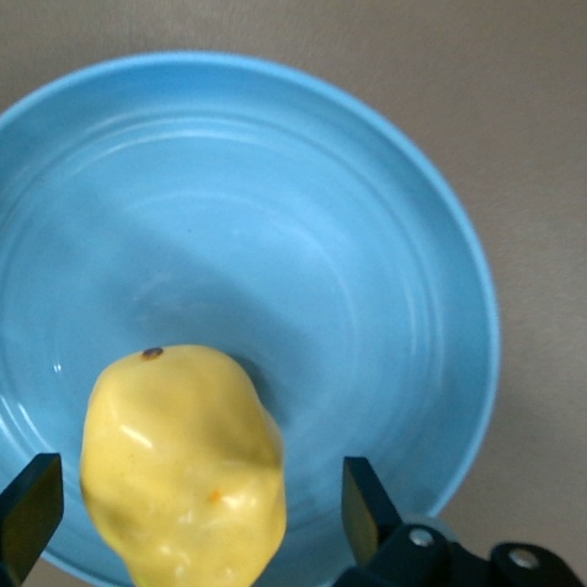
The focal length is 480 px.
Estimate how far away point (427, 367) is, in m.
0.169
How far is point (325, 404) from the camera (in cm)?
18.1
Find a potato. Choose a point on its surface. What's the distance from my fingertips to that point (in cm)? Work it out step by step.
Where the fingertips would meet: pixel (206, 466), depth ≈ 16.4 cm
Potato: pixel (183, 465), depth ≈ 13.3 cm
Ahead = object depth - fingertip depth = 13.3 - 16.4 = -3.1 cm
Right of the fingertips ≈ -0.4 cm
Down from the fingertips ≈ -1.2 cm
Straight-line distance = √(ahead² + right² + down²) = √((-3.1)² + (-0.4)² + (-1.2)²) = 3.3 cm
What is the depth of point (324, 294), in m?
0.171
